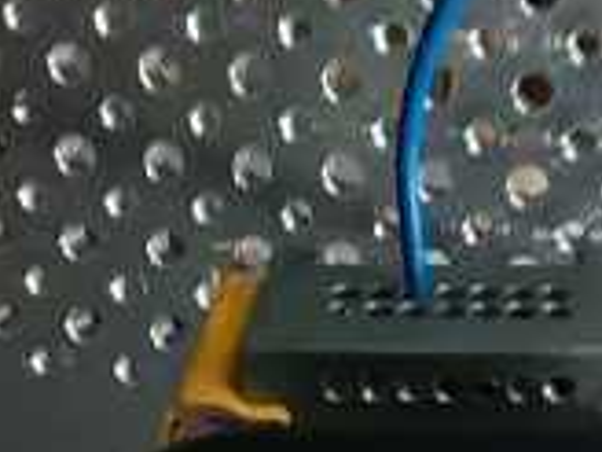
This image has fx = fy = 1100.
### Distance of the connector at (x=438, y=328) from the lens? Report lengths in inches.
Roughly 4.6 in.

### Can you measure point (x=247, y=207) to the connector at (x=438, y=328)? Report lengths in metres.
Roughly 0.132 m.

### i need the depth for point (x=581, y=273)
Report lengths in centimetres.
Roughly 12.3 cm.

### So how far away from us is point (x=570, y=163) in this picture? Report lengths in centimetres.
Roughly 22.4 cm.

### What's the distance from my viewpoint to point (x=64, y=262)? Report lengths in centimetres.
Roughly 26.0 cm.

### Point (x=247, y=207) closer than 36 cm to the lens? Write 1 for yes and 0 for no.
1

